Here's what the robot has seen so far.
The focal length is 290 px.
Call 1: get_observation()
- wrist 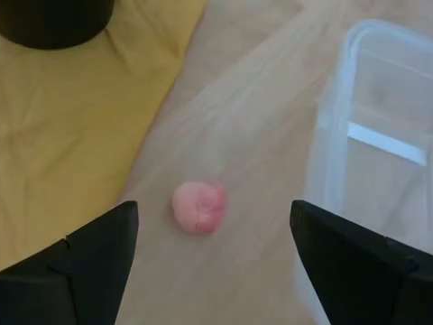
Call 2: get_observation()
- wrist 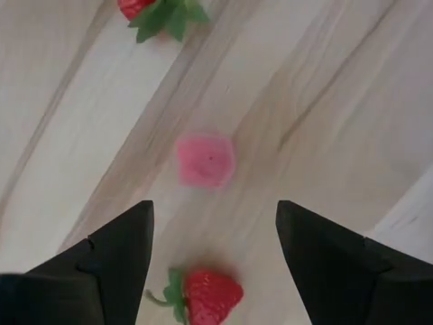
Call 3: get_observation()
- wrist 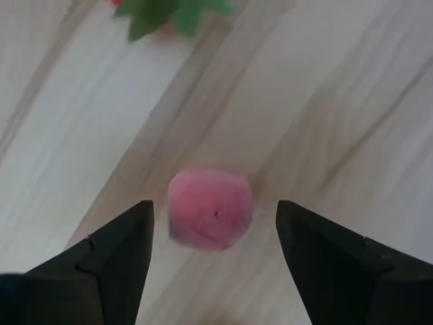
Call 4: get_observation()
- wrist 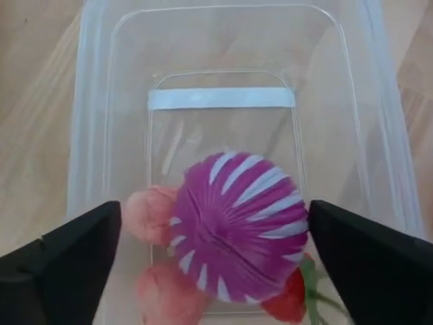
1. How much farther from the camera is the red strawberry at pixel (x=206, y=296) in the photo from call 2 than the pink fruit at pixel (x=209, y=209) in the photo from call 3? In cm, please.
4.9 centimeters
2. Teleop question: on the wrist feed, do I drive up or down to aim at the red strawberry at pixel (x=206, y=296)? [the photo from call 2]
Down
